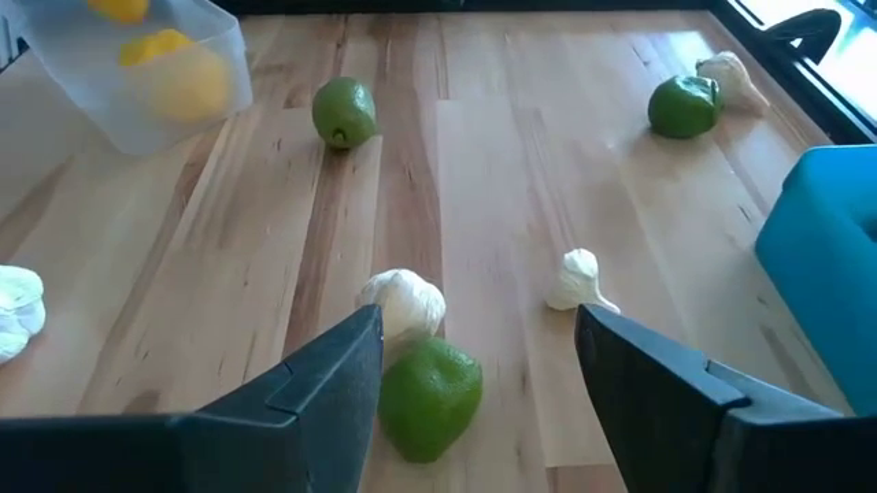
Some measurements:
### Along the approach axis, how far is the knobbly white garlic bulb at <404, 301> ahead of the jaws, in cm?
roughly 9.5 cm

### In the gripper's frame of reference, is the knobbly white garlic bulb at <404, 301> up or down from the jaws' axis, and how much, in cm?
down by 4.4 cm

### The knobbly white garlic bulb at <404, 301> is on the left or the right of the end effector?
left

